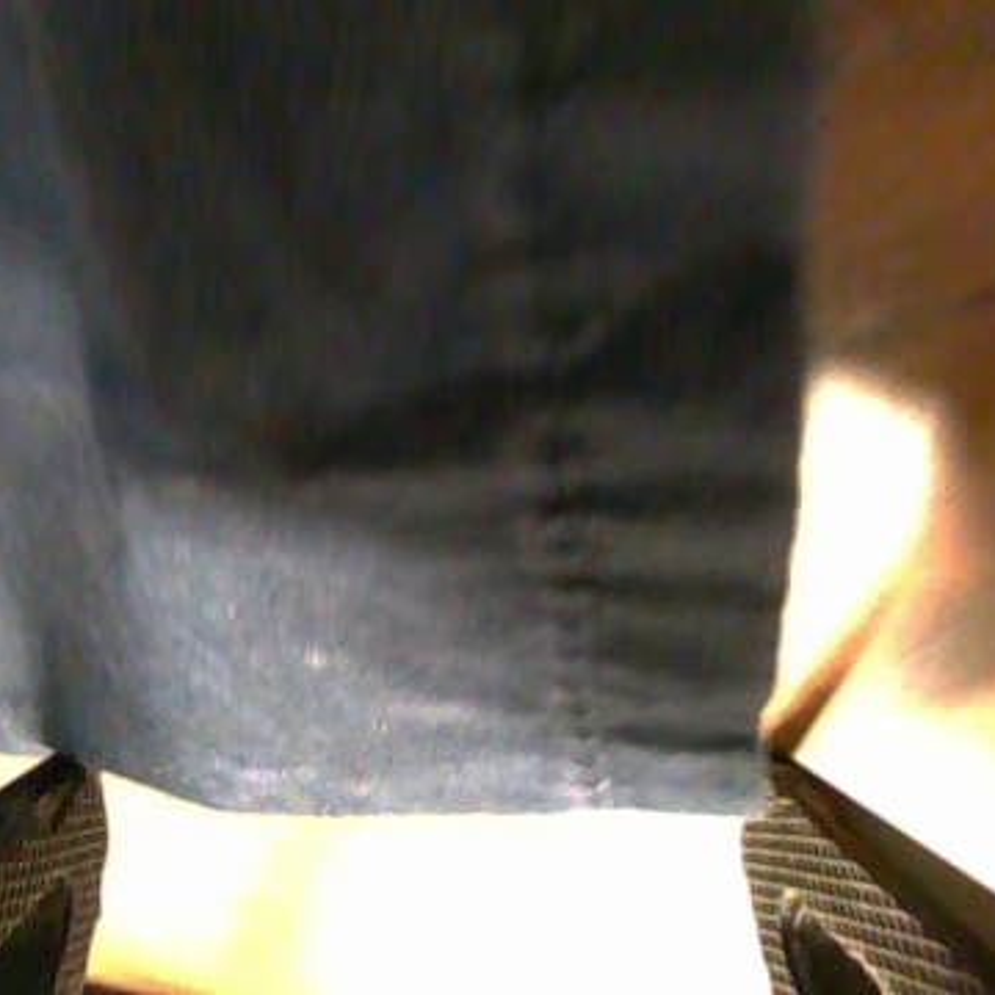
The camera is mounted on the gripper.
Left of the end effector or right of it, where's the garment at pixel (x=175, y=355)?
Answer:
Left.
